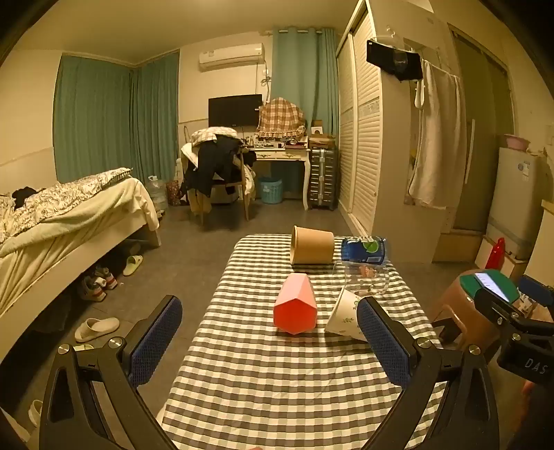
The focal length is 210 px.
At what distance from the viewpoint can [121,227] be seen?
3.873 feet

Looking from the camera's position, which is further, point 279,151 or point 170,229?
point 279,151

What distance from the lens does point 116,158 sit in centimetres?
254.5

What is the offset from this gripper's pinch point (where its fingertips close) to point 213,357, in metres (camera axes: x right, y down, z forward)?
(-0.077, 0.133, 0.125)

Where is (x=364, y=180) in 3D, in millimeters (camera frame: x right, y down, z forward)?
(783, -465, 1568)

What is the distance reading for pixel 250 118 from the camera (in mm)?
2453

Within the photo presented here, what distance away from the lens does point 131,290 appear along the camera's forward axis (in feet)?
3.64

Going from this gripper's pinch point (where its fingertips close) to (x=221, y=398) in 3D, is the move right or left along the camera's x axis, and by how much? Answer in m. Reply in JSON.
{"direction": "left", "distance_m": 0.057}

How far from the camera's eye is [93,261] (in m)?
0.93

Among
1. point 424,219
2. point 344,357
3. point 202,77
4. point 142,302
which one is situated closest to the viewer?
point 344,357

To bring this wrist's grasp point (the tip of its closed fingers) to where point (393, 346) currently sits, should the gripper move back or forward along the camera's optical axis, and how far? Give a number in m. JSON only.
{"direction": "back", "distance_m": 0.065}

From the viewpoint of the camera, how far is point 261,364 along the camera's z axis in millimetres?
249

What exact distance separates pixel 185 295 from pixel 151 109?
314.2 cm

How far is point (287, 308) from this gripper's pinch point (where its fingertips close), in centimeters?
16.8

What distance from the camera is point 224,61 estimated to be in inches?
82.01

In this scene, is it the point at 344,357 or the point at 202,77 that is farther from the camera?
the point at 202,77

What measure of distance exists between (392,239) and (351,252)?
1.10m

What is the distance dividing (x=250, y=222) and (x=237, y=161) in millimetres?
620

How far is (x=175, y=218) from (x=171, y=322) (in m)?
2.42

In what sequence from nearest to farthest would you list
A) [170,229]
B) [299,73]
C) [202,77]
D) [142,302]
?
[142,302] → [170,229] → [299,73] → [202,77]

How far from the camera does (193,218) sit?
2.25 m

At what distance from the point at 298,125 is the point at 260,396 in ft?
8.79

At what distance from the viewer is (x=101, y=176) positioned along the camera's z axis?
1.02 metres

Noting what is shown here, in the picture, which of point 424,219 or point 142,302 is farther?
point 424,219

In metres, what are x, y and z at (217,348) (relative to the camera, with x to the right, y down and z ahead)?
(-0.074, 0.160, 0.272)

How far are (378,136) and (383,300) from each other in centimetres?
130.8

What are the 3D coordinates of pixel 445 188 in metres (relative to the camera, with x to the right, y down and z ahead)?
(1.196, -0.333, 1.046)
